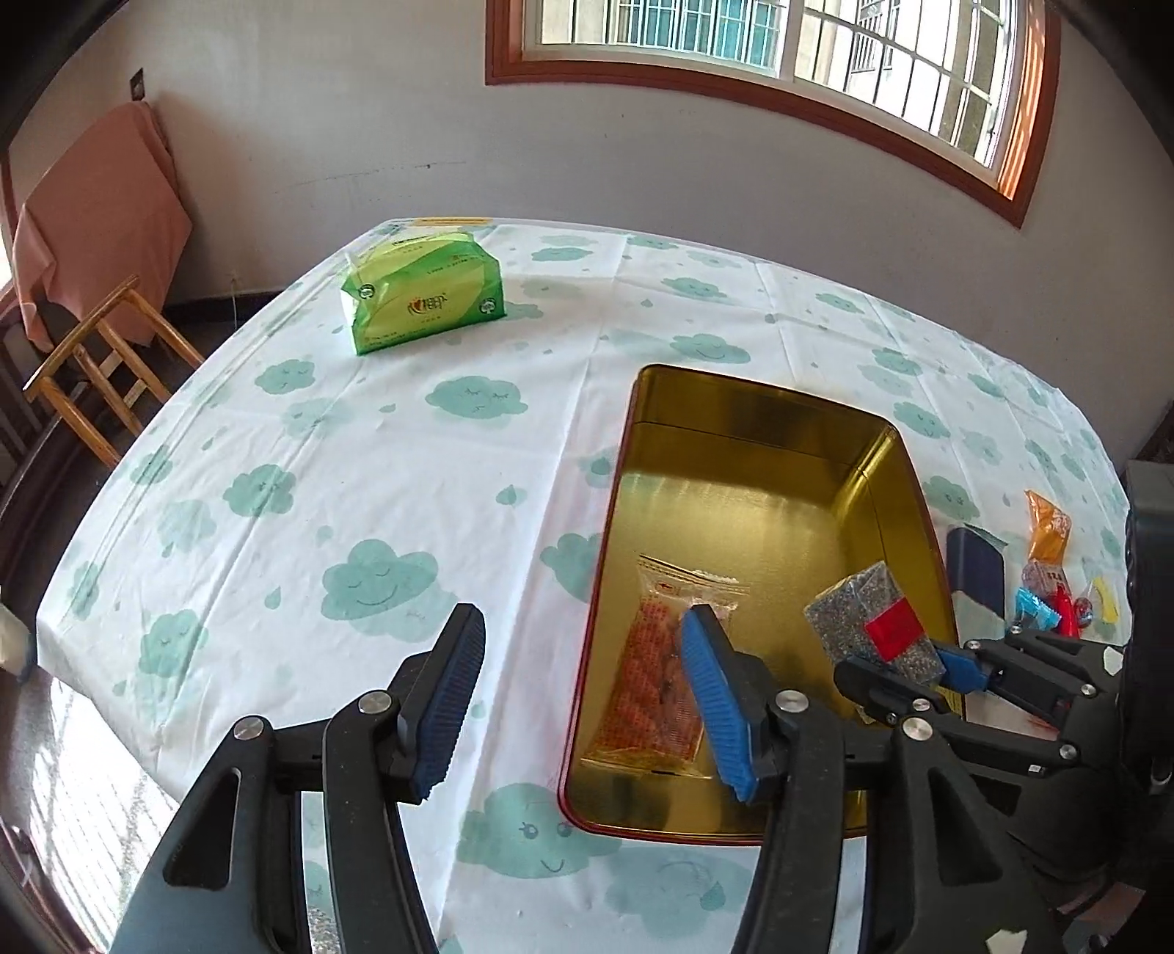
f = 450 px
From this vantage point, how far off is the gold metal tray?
The gold metal tray sits about 26.7 centimeters away.
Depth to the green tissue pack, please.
Estimated at 31.6 centimeters.
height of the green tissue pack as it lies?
I'd say 6.9 centimeters.
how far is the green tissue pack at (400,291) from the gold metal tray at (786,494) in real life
32.5 centimeters
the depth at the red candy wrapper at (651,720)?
Roughly 17.0 centimeters from the viewpoint.
